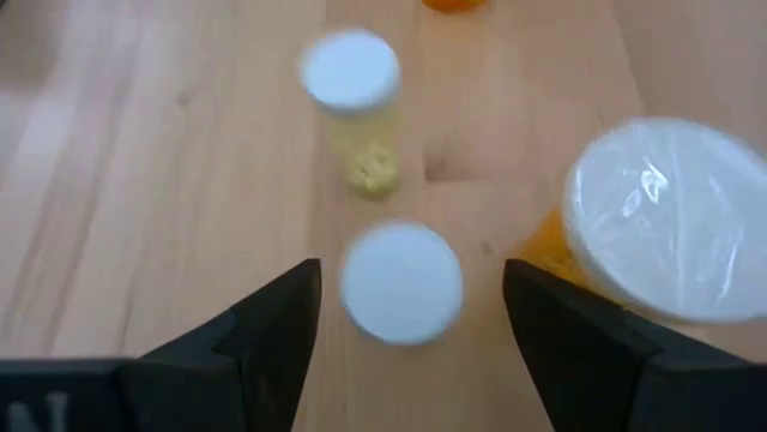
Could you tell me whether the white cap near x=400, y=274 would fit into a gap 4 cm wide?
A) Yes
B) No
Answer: A
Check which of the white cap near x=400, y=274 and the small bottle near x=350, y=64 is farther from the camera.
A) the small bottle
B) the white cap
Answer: A
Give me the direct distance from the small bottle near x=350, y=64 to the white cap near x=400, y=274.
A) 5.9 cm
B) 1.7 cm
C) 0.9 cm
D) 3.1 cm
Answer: A
